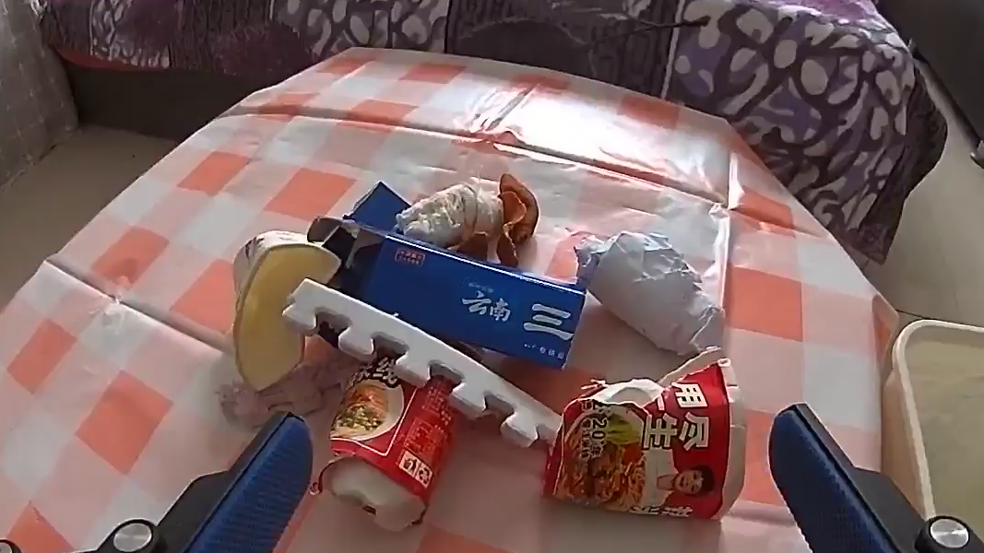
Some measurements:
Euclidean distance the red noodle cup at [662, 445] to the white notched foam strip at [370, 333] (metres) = 0.134
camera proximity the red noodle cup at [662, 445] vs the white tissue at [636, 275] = red noodle cup
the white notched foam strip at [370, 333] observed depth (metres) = 0.240
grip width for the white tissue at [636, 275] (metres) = 0.048
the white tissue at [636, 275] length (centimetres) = 8.8
